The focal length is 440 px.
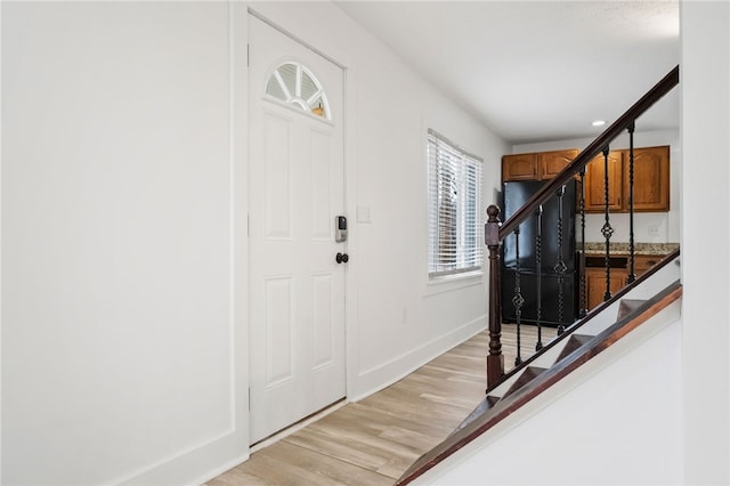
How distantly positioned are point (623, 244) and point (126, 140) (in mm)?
6256

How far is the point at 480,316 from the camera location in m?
5.41

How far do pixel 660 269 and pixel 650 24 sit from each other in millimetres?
1767

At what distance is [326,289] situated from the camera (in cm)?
280

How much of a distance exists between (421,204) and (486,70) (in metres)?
1.28

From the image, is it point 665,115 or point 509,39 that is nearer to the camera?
point 509,39

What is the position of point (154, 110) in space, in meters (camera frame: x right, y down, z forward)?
(-0.85, -0.54, 1.79)

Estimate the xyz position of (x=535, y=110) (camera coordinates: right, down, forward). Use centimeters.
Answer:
(191, -149, 494)

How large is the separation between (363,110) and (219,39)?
127cm

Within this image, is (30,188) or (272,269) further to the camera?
(272,269)

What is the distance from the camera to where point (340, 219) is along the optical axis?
9.46 feet

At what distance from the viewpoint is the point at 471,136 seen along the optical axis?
521 centimetres

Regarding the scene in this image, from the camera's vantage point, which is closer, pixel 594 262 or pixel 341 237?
pixel 341 237

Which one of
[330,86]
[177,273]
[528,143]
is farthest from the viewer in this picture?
[528,143]

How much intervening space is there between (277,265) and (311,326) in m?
0.49

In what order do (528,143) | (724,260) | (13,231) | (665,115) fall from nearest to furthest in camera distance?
(724,260), (13,231), (665,115), (528,143)

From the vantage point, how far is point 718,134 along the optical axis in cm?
68

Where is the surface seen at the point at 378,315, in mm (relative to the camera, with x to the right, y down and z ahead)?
(98, 539, 3281)

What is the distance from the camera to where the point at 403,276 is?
3.64 m

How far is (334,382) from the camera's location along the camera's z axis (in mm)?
2863

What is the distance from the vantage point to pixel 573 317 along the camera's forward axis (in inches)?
213

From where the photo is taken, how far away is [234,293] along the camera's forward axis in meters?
2.12

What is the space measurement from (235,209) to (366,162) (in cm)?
130
